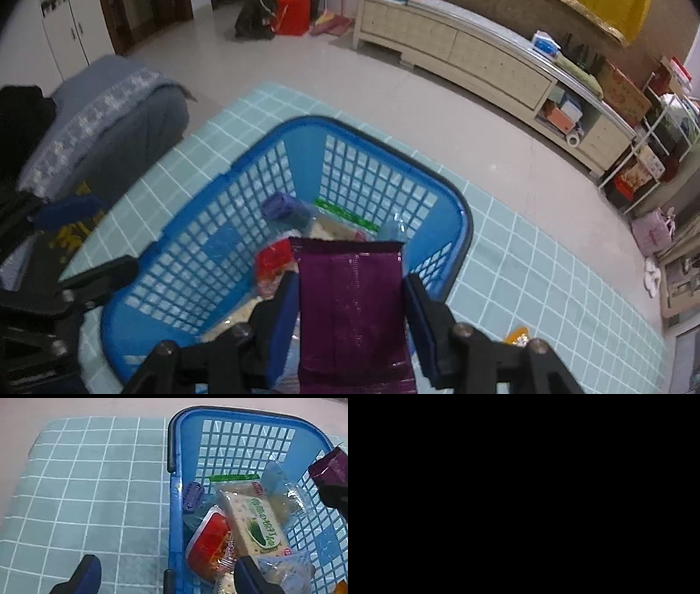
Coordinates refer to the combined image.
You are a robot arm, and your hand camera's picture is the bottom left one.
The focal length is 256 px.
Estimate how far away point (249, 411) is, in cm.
25.6
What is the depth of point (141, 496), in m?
0.34
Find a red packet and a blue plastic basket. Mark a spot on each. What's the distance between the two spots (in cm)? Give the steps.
Red packet: pixel (210, 541), depth: about 25.5 cm
Blue plastic basket: pixel (245, 429), depth: about 26.6 cm
Gap across the image: about 12.7 cm
Depth gap = 26.6 - 25.5 = 1.1 cm
Total distance = sqrt(gap across the image^2 + depth gap^2) = sqrt(12.7^2 + 1.1^2) = 12.7 cm
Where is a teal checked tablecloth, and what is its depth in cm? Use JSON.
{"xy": [95, 479], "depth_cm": 35.6}
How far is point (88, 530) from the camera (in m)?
0.30
